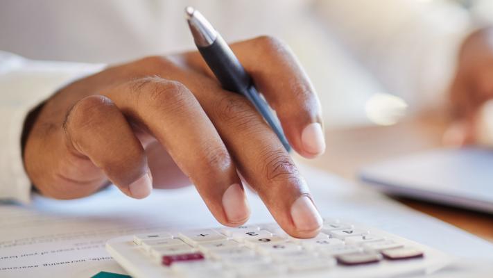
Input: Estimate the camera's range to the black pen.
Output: 0.466 m
